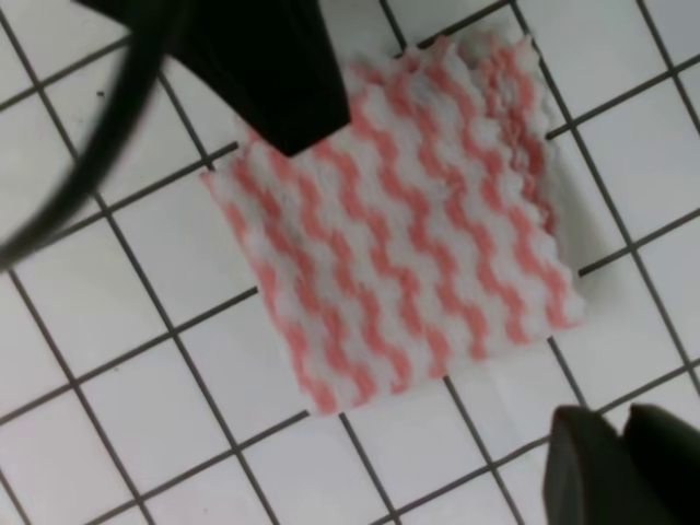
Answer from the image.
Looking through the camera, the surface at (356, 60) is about 9.5 inches away.
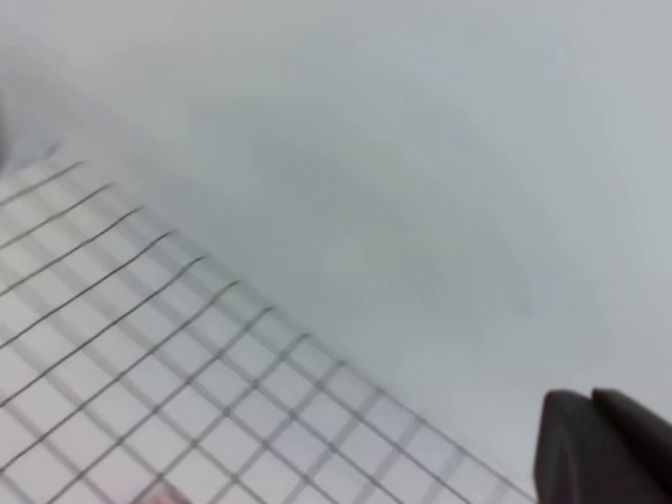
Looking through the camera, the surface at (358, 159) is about 17.3 inches away.
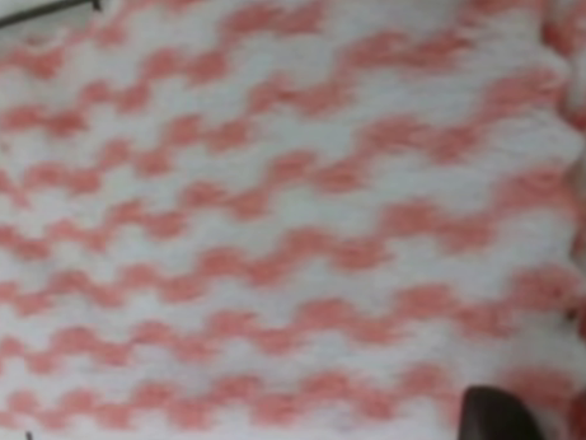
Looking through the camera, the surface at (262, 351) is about 6.3 inches away.
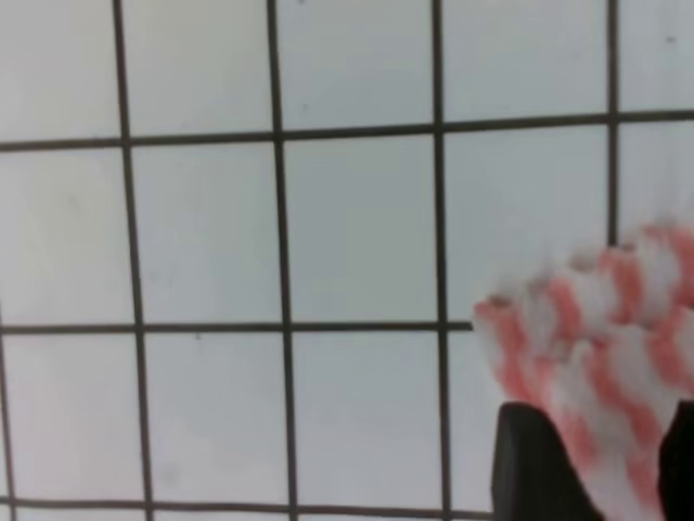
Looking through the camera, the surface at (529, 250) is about 6.5 inches away.
